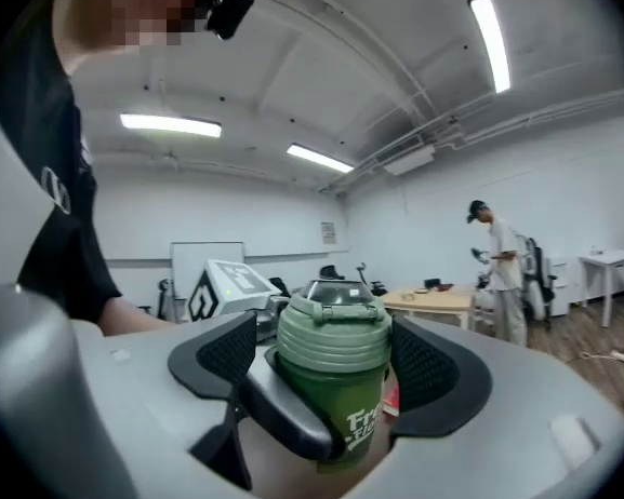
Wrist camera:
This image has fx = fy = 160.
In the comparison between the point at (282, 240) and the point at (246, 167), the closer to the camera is the point at (246, 167).
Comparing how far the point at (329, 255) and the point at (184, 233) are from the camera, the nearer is the point at (184, 233).
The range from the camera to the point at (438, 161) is 233 cm.
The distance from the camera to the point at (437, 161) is 235 cm.
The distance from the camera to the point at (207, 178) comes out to 268 cm.
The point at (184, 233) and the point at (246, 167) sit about 163 cm from each other.
